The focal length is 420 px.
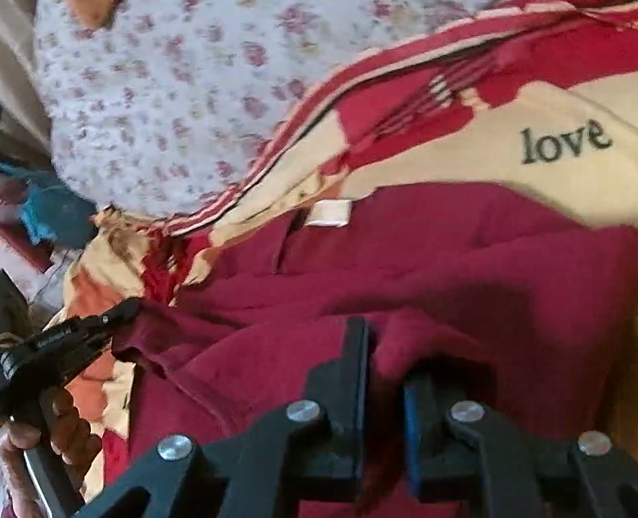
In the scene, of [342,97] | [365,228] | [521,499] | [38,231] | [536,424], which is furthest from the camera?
[38,231]

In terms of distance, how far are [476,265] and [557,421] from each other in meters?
0.070

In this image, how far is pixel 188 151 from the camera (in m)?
0.530

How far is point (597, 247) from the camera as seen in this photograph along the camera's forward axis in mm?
119

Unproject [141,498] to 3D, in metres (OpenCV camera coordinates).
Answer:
(-0.034, 0.044, 0.062)

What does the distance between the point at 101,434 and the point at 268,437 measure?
2.178 feet

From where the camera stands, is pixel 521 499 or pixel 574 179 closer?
pixel 521 499

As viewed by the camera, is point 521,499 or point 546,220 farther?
point 546,220

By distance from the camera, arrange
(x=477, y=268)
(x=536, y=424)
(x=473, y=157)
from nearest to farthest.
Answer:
(x=536, y=424)
(x=477, y=268)
(x=473, y=157)

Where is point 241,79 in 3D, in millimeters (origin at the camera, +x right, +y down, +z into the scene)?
(-87, -186, 402)

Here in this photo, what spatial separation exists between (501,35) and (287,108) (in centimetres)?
22.9

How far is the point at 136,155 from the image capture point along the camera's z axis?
633mm

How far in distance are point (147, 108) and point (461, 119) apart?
18.80 inches

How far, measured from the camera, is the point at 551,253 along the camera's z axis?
0.430 feet

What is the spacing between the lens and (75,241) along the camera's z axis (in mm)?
1141

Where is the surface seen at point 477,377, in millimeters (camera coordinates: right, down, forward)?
(42, 33, 103)

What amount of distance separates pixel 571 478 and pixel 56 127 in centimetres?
103.5

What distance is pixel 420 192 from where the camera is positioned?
23.6cm

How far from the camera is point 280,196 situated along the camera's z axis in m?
0.435

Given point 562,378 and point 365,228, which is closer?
point 562,378

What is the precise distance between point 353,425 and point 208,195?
1.713 ft

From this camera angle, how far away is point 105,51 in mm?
506

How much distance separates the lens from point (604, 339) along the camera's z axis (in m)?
0.107
